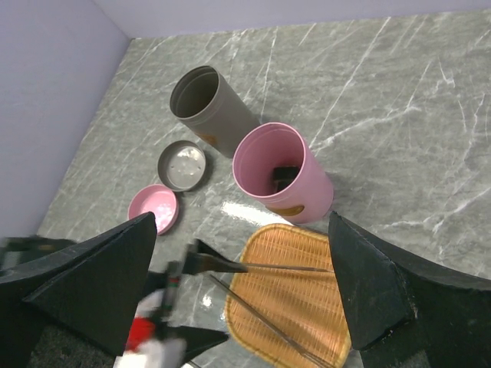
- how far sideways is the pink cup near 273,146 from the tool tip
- 3.7 cm right
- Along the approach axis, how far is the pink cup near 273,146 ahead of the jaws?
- ~25.5 cm
